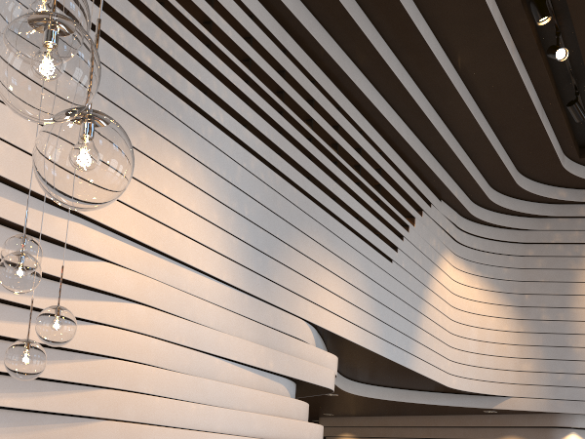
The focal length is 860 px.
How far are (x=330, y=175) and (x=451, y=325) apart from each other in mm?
4240

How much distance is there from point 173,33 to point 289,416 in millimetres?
2871

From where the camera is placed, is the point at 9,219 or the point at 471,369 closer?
the point at 9,219

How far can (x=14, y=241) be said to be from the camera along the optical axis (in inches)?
133

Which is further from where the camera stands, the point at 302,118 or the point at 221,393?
the point at 302,118

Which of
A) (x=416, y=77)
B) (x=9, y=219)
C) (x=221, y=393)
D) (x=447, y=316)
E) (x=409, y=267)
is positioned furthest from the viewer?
(x=447, y=316)

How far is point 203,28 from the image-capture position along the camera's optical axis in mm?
6091

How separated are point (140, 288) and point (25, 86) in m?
3.94

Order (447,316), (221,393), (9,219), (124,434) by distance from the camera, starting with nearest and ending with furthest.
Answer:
(9,219) → (124,434) → (221,393) → (447,316)

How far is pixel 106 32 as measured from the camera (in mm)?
5026

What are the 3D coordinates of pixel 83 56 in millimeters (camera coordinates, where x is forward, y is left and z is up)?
(1311, 314, 244)

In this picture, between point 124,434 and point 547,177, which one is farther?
point 547,177

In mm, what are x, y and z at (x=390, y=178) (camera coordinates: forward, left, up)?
(9698, -1062, 437)

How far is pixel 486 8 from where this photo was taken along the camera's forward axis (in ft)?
26.5

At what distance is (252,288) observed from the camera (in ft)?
21.1

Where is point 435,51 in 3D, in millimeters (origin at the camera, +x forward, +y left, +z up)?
(8548, -1327, 1556)

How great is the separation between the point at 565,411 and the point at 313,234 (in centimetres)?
588

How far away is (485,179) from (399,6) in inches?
172

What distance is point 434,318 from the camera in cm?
1082

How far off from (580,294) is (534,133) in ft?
8.87

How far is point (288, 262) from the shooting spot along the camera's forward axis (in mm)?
7046

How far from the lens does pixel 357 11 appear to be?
770 cm

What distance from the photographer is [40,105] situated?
1.30m
